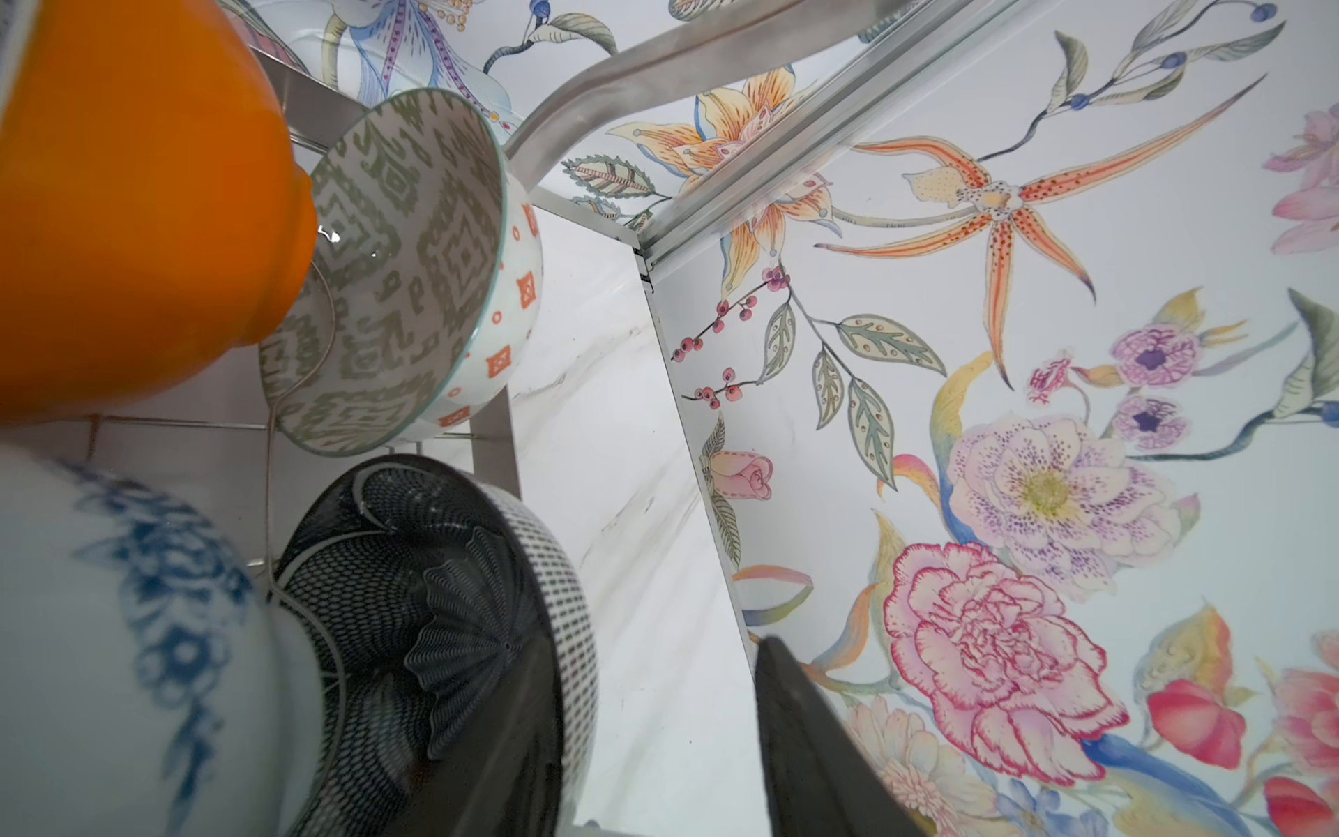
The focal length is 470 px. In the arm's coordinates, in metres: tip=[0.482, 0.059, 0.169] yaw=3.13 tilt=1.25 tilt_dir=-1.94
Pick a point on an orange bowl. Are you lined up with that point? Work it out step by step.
Orange bowl: at (155, 193)
Going straight down, the gripper lands at: (600, 676)
Offset right in the picture ≈ -0.106 m
Offset up in the picture ≈ 0.063 m
Picture right, in the arm's axes = (cos(yaw), sin(yaw)) = (cos(3.13), sin(3.13)) = (-1.000, 0.012)
Picture up, in the arm's axes = (-sin(yaw), cos(yaw)) = (-0.012, -1.000)
Move = offset right * picture right + offset up * picture up = -0.106 * (-1.000, 0.012) + 0.063 * (-0.012, -1.000) = (0.105, -0.064) m
New position = tip + move = (0.482, 0.059) + (0.105, -0.064) = (0.587, -0.005) m
Distance to move = sqrt(0.105^2 + (-0.064)^2) = 0.123 m
Lined up (within 0.02 m)? 0.123 >= 0.02, so no
